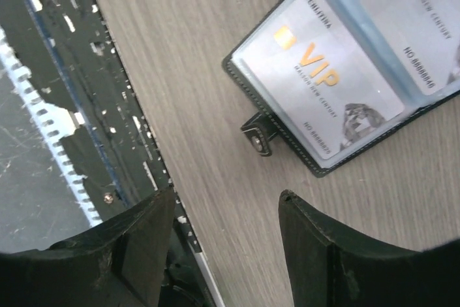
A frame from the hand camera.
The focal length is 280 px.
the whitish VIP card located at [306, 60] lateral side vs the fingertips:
right
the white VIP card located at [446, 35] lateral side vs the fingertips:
right
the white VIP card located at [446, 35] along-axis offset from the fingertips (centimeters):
5.1
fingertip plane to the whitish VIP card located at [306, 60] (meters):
0.065
